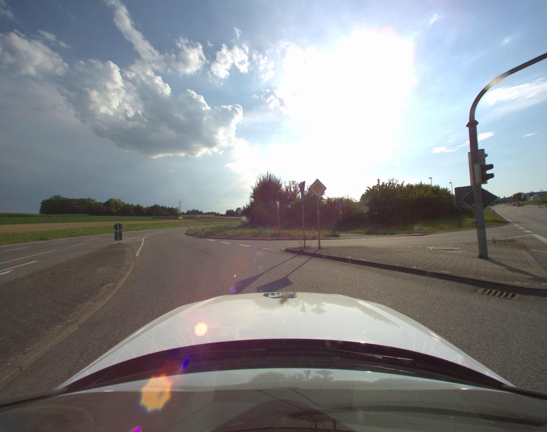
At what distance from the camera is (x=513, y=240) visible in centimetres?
848

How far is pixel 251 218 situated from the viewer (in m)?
35.9

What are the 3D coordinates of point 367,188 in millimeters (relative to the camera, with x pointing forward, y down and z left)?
(24037, -3065, -10578)

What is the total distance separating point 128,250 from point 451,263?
15.7 m

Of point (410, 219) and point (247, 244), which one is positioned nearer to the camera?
point (247, 244)

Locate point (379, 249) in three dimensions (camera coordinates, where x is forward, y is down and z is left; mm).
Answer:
(8592, 1429, -4294)

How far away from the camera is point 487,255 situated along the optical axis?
6.39m

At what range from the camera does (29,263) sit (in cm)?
993

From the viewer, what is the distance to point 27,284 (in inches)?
216

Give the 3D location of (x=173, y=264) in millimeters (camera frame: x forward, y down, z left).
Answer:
(7741, 1872, 3929)

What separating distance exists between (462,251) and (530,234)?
25.3 feet

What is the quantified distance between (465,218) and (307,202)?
882 inches

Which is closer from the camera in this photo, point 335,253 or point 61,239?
point 335,253

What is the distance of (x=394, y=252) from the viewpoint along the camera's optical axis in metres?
7.99

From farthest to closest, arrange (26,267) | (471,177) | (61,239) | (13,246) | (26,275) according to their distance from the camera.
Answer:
(61,239)
(13,246)
(26,267)
(26,275)
(471,177)

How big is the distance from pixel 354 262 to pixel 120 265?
8.55 metres

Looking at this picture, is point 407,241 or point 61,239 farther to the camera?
point 61,239

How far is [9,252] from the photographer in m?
15.5

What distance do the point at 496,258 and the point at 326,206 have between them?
1894 cm

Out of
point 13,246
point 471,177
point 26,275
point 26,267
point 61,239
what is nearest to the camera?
point 471,177

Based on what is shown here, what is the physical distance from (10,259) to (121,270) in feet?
37.1

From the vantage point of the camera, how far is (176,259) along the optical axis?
899cm

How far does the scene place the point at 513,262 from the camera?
18.5ft
